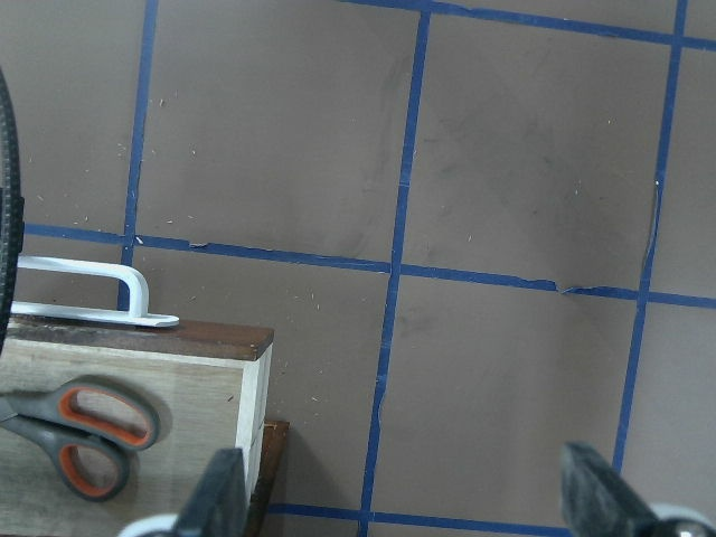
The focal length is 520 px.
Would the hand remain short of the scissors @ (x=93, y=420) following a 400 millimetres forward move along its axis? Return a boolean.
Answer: false
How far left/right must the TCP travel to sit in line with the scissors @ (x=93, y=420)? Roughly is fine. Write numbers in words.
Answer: left by one hundred ninety-four millimetres
